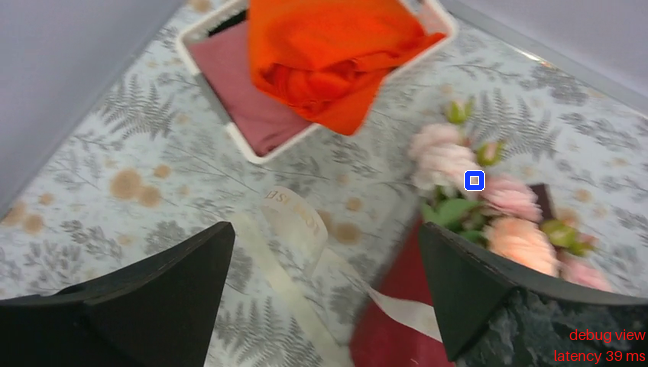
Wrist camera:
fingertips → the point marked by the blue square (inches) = 9.8
